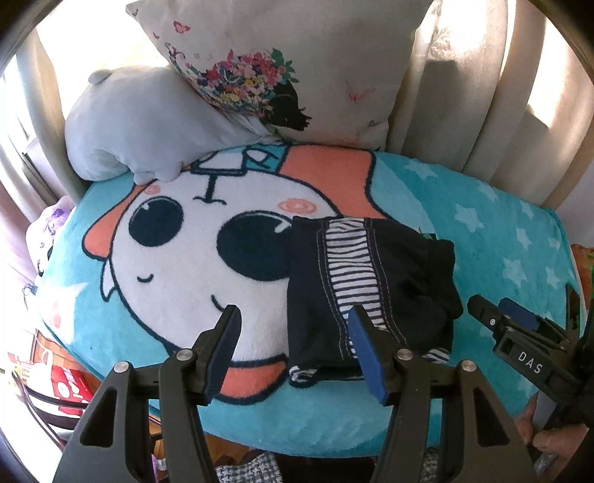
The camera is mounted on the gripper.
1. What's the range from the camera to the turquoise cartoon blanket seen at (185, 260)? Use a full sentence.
The camera's distance to the turquoise cartoon blanket seen at (185, 260) comes out to 24.0 centimetres.
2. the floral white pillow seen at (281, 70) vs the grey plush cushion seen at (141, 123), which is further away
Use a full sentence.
As for the floral white pillow seen at (281, 70) and the grey plush cushion seen at (141, 123), the farther away is the grey plush cushion.
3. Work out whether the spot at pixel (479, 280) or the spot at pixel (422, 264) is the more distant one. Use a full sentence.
Measured from the camera, the farther of the spot at pixel (479, 280) and the spot at pixel (422, 264) is the spot at pixel (479, 280).
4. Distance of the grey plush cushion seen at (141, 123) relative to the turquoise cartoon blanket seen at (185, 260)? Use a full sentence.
The Euclidean distance from the turquoise cartoon blanket seen at (185, 260) to the grey plush cushion seen at (141, 123) measures 22.3 centimetres.
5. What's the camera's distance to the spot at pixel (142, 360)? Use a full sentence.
The distance from the camera to the spot at pixel (142, 360) is 18.0 centimetres.
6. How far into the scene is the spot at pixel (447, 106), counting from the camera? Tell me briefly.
The spot at pixel (447, 106) sits 24.7 centimetres from the camera.
